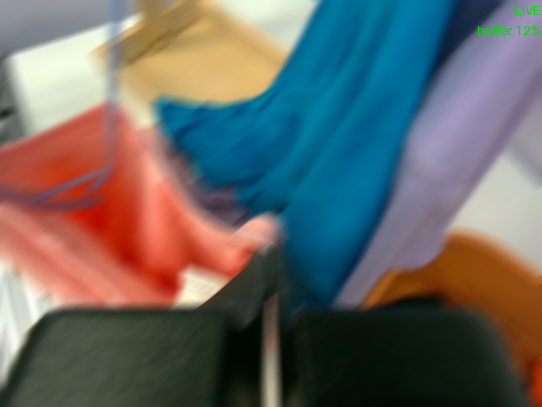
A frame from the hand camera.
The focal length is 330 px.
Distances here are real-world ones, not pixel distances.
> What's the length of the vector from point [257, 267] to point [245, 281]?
About 0.013 m.
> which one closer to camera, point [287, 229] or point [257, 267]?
Point [257, 267].
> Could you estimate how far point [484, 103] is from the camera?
About 0.097 m.
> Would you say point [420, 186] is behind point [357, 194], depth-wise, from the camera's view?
No.
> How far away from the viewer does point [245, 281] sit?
About 0.098 m.
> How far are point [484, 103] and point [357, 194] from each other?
About 0.057 m.
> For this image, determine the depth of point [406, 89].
About 0.110 m.
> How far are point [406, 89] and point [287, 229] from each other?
About 0.113 m.
